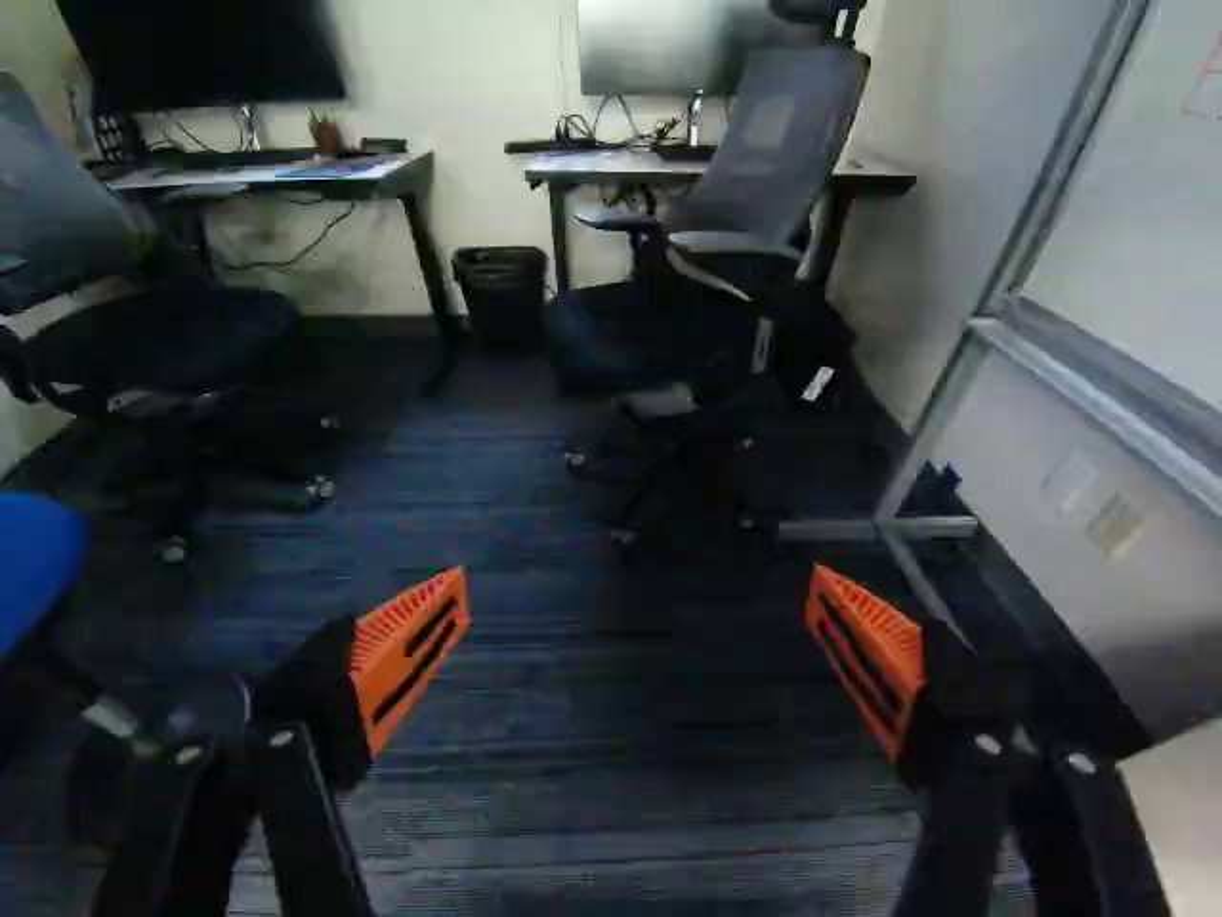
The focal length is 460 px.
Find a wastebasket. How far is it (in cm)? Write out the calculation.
Pixel: (499, 277)
Endpoints: (499, 247), (499, 348)
Size in pixels = 348 - 247 = 101 px
Physical size ~ 41.6 cm
Distance = focal length * physical size / size in pixels = 460 * 41.6 / 101 = 189.5 cm
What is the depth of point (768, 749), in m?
0.895
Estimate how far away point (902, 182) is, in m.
1.419
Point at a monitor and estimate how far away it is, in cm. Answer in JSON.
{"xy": [159, 56], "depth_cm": 136.2}
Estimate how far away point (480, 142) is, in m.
1.711
